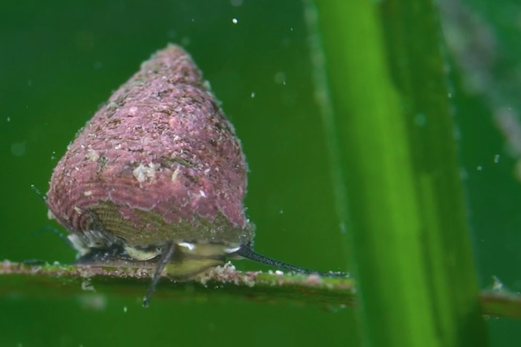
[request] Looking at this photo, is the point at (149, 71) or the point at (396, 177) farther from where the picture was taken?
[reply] The point at (149, 71).
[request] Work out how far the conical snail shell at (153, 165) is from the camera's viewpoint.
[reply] Roughly 0.055 metres.
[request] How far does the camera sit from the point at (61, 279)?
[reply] It's about 0.052 metres away.
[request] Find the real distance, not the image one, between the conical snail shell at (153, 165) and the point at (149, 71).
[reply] Close to 0.009 metres.
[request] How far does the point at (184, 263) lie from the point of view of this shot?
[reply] The camera is 0.057 metres from the point at (184, 263).
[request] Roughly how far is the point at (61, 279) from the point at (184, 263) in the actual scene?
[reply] Looks like 0.008 metres.
